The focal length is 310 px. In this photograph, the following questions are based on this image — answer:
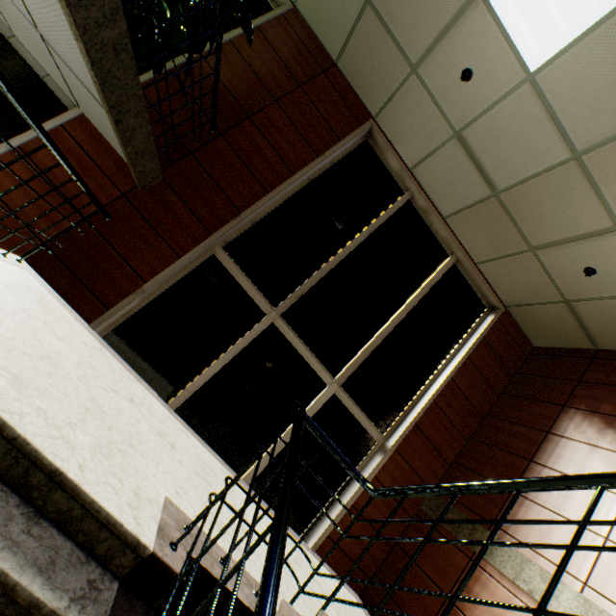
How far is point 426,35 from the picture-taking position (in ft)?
12.1

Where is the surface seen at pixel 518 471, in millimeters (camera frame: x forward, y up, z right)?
(4191, -2220, 2862)

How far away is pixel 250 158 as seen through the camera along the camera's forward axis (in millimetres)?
4258

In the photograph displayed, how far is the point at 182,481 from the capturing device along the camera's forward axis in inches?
91.9

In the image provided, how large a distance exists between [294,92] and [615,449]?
6.27 m

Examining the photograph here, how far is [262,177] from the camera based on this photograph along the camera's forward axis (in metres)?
4.29

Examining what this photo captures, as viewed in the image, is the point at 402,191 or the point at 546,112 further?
the point at 402,191

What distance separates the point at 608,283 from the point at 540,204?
139 centimetres

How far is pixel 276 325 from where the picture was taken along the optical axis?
14.3ft

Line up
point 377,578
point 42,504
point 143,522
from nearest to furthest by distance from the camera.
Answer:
point 42,504
point 143,522
point 377,578

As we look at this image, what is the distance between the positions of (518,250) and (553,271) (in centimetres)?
56

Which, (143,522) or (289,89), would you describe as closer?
(143,522)

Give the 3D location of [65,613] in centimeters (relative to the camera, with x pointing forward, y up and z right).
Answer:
(111, -111, -88)

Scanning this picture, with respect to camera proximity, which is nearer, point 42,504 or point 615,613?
point 42,504

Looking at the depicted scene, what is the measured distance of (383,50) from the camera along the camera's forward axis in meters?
4.17

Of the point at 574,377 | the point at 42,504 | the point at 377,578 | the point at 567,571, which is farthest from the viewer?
the point at 574,377

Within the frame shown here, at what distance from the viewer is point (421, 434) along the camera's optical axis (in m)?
4.83

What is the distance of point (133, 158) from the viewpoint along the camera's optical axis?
308 cm

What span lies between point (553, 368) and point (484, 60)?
4.63 m

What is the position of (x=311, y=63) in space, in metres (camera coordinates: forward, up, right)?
(4.69, 3.73, 0.05)

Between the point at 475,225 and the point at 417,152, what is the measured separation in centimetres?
149

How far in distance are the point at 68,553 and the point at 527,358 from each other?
21.9 ft

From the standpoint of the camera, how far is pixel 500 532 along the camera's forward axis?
3752 mm
